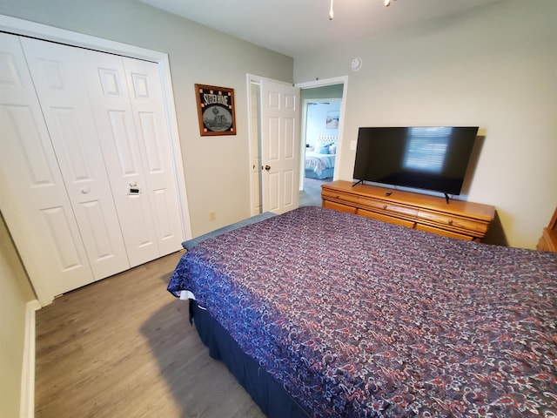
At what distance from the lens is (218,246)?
136 centimetres

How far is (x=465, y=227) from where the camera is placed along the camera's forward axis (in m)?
1.93

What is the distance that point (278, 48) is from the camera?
110 inches

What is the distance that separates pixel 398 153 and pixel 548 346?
2113 millimetres

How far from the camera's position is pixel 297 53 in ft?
9.79

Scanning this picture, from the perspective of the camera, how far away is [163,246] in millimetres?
2471

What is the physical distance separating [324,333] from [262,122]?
8.95 feet

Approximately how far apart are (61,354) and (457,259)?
2.53 meters

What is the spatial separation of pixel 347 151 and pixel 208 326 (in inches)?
103

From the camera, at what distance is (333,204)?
111 inches

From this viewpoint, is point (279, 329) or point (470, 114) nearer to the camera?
point (279, 329)

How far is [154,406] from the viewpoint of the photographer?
3.77 feet

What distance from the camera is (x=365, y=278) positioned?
108 cm

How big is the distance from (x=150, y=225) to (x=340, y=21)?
2.84 m

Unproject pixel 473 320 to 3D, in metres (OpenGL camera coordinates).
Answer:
(0.75, -0.43, -0.83)

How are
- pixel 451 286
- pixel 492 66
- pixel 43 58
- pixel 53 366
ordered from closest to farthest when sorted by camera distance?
1. pixel 451 286
2. pixel 53 366
3. pixel 43 58
4. pixel 492 66

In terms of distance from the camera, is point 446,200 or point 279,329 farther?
point 446,200

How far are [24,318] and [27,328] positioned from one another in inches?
4.0

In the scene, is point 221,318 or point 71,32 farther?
point 71,32

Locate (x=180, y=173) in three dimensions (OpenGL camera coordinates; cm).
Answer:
(-108, 39, -238)

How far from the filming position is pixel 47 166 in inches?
66.3

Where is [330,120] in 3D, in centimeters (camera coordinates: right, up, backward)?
(174, 297, -724)

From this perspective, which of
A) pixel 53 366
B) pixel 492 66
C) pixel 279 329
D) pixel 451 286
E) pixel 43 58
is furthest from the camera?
pixel 492 66
